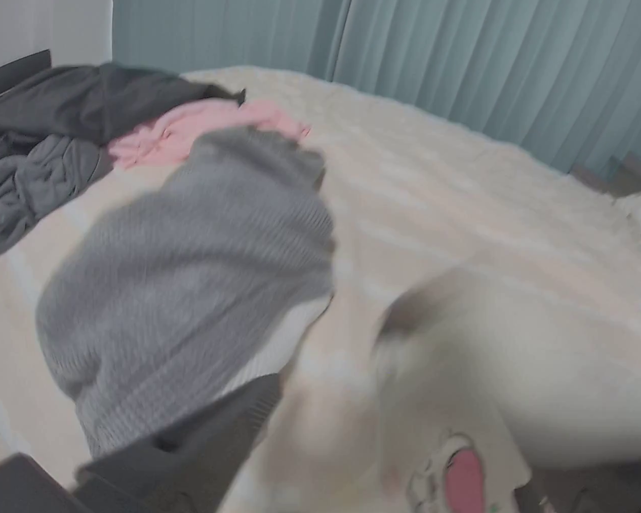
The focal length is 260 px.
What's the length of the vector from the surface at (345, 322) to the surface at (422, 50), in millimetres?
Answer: 1233mm
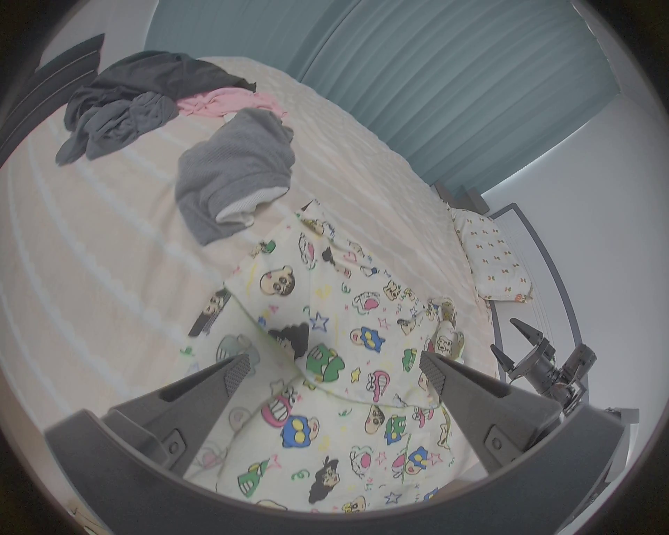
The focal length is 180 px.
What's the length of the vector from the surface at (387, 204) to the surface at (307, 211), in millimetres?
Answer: 305mm
